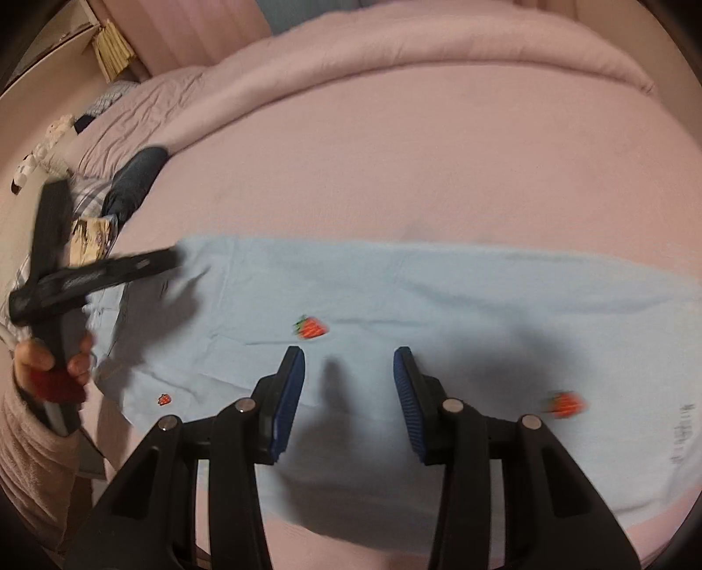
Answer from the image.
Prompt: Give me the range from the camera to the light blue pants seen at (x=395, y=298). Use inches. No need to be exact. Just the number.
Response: 6

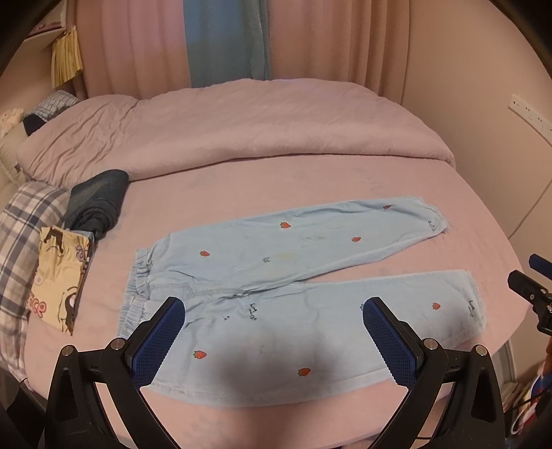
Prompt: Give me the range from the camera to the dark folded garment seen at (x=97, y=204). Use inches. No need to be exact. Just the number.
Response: 16

